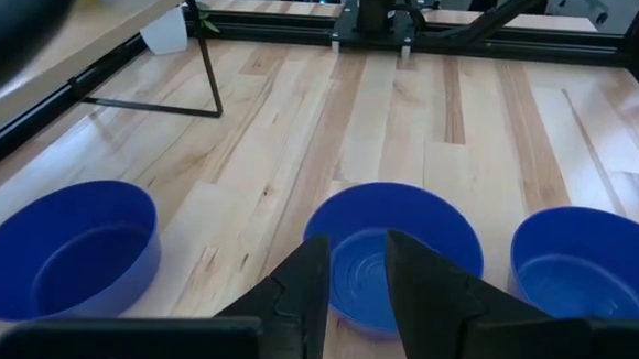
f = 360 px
**Find the distance between the spot at pixel (538, 100) and the camera. (Unit: mm) Just the number.**
442

**Tell me: the spot at pixel (42, 94) or the spot at pixel (533, 259), which is nearer the camera?**
spot at pixel (42, 94)

**The spot at pixel (402, 171) and the spot at pixel (558, 56): which is further from the camera?**
spot at pixel (558, 56)

**Estimate the distance from the camera to the spot at pixel (306, 54). (Unit: mm) Just the number.**
560

**I'd like the distance from the camera to the spot at pixel (129, 153). (Unit: mm) Just the number.**
400

**Q: distance between the spot at pixel (42, 94) and the spot at pixel (538, 100), in mm? Just the number.**
502

